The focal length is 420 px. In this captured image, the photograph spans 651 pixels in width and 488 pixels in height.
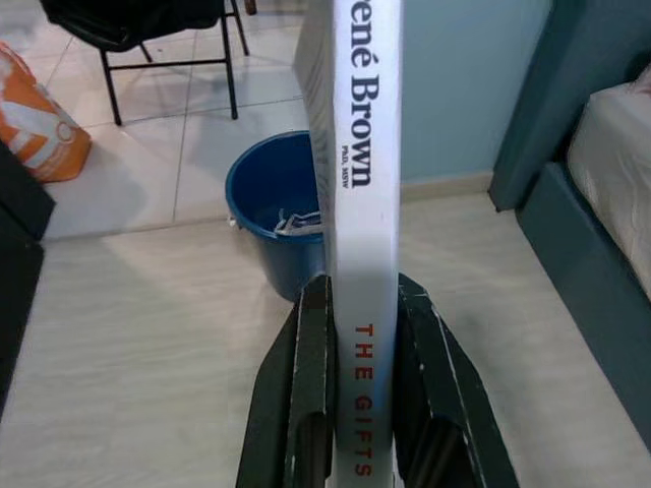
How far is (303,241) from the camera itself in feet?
2.29

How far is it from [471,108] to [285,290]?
0.55 metres

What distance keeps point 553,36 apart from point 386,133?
2.857 ft

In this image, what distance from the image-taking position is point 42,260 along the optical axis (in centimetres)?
98.3

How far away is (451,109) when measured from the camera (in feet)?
2.87

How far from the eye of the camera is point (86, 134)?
1229mm

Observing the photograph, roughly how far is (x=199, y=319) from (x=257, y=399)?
86.7 centimetres

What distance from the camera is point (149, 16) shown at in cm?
94.9

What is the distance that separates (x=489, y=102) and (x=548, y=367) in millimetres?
547

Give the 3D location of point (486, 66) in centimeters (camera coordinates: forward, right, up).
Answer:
(81.3, 30.3, 34.2)

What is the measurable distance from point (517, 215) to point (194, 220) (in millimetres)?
794

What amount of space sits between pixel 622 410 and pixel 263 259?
714mm

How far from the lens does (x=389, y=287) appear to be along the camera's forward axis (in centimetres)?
7.1

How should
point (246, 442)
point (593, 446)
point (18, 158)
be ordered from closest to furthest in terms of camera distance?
point (246, 442)
point (593, 446)
point (18, 158)

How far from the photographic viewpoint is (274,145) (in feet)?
2.71

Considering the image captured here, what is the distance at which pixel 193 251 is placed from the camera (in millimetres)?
990

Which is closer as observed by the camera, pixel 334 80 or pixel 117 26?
pixel 334 80

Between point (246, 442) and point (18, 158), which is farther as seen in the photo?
point (18, 158)

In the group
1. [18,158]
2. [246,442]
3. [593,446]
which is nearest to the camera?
[246,442]

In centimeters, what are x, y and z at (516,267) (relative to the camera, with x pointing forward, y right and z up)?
(92.5, 41.0, -5.6)

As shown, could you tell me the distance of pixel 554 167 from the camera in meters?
0.87

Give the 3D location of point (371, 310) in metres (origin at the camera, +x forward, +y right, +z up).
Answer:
(0.072, 0.007, -0.012)

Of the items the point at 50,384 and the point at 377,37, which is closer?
the point at 377,37
